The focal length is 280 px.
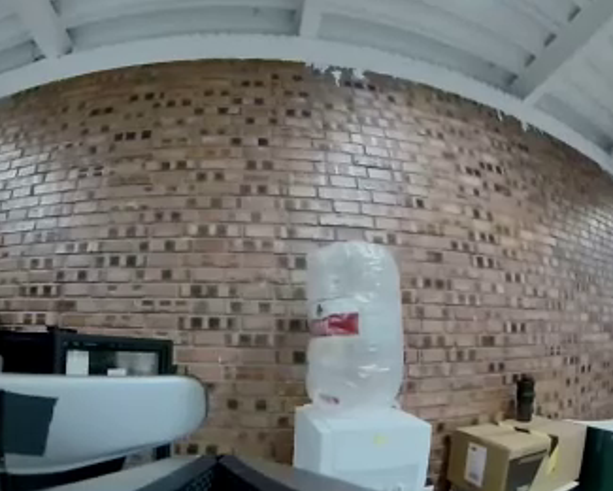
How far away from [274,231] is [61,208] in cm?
92.0

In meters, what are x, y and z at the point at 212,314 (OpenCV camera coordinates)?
(-0.333, 0.241, 0.963)

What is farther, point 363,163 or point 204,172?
point 363,163

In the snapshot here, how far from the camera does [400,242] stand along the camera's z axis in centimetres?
126.2

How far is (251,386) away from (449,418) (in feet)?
2.84

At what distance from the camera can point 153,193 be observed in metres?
1.06

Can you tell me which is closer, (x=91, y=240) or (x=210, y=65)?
(x=91, y=240)

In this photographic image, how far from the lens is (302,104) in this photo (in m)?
1.39

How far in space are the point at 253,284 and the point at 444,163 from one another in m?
1.15

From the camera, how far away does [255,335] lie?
979mm

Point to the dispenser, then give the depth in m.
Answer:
(363,444), 0.565 m

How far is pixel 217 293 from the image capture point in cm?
99.4

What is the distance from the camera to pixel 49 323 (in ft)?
2.57

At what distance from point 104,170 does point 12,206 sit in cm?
49.6

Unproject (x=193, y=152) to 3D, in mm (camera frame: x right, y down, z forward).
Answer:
(-458, -417, 1169)

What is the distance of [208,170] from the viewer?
3.785ft

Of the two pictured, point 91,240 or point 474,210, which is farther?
point 474,210

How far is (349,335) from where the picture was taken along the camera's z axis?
69.0 cm
